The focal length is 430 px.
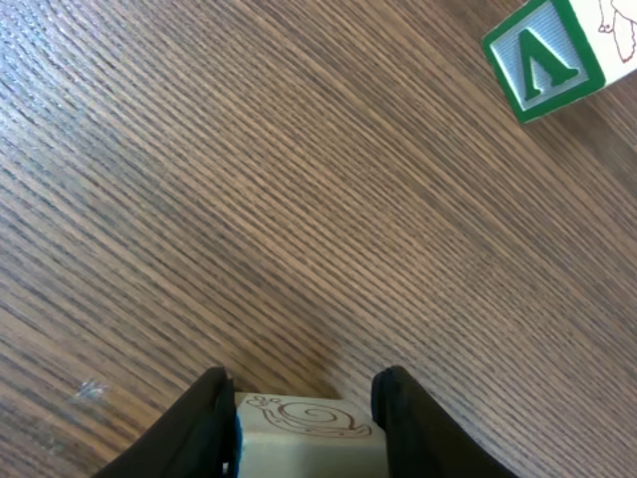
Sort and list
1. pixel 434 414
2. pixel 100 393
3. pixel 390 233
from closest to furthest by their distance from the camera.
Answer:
pixel 434 414 → pixel 100 393 → pixel 390 233

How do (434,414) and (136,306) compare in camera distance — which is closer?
(434,414)

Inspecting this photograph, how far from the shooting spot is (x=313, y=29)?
119mm

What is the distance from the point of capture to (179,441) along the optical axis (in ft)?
0.207

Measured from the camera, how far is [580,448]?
0.133 metres

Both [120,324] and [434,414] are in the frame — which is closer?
[434,414]

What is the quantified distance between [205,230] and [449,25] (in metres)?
0.097

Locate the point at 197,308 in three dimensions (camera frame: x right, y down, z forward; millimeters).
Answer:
(-29, 17, 103)

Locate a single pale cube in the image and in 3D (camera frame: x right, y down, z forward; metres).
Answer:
(308, 428), at (-0.002, 0.036, 0.083)

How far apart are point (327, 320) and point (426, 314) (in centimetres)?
2.9

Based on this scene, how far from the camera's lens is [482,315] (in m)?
0.127

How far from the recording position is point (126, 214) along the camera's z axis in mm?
100

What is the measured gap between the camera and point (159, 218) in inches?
4.03

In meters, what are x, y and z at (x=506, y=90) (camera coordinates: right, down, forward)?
(0.059, -0.046, 0.135)

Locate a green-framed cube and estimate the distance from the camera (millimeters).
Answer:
[543,60], 120 millimeters

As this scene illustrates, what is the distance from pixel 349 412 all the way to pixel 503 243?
71mm

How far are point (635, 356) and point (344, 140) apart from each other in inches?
4.75

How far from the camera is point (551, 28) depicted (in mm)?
114

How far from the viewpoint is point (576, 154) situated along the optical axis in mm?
143
